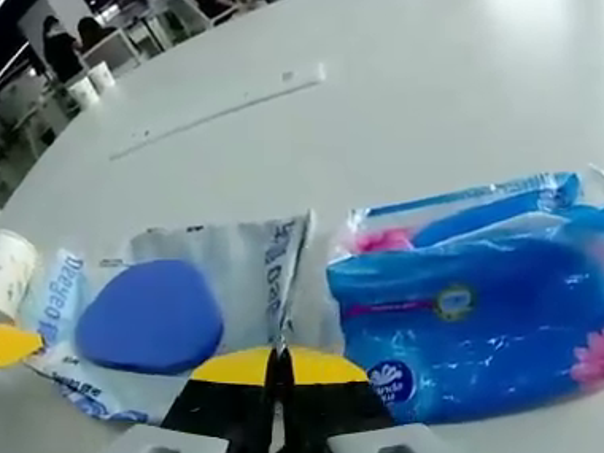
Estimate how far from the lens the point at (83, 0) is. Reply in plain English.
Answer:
Approximately 3.580 m.
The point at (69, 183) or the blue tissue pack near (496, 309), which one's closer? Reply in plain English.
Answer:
Should be the blue tissue pack near (496, 309).
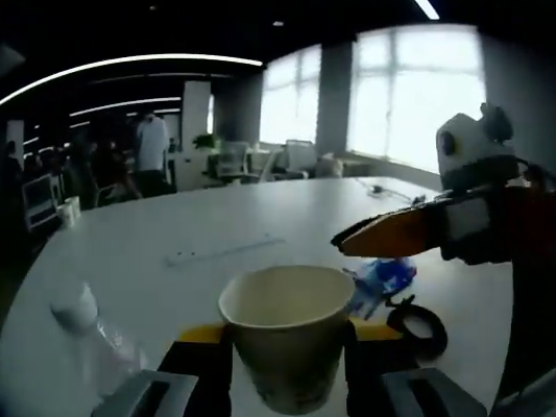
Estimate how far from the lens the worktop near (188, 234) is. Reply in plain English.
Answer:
Approximately 0.553 m.
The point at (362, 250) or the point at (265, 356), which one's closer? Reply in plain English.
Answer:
Should be the point at (265, 356).
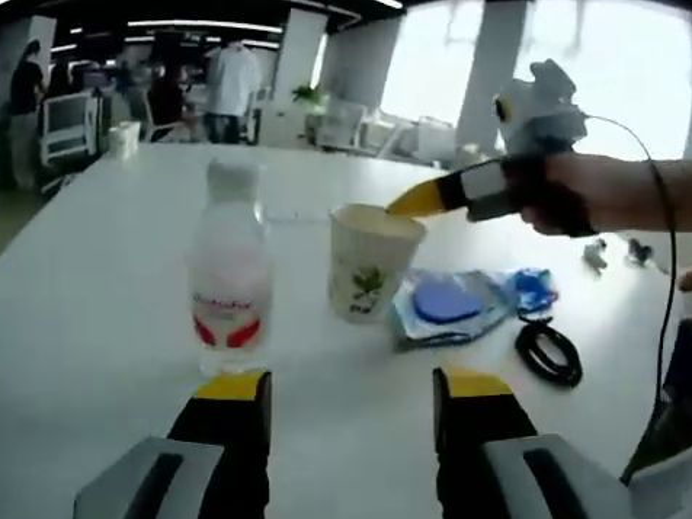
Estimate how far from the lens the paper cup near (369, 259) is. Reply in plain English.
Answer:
Approximately 0.202 m.
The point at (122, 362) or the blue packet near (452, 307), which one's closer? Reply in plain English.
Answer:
Should be the point at (122, 362).
